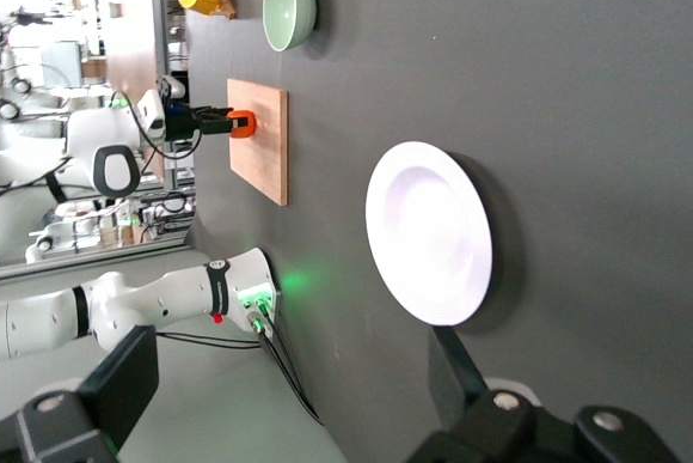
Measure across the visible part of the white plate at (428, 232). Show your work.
True size ≈ 21.3 cm
Edges: (396, 147), (461, 320)
Apparent size = √((461 − 396)² + (320 − 147)²) = 185 px
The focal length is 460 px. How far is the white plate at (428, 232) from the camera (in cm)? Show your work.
Depth = focal length × true size / apparent size = 460 × 21.3 / 185 = 53.0 cm
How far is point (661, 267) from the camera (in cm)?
35.3
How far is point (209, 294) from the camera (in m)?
1.032
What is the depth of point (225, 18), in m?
1.179
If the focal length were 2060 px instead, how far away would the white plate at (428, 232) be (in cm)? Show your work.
Depth = focal length × true size / apparent size = 2060 × 21.3 / 185 = 237.2 cm
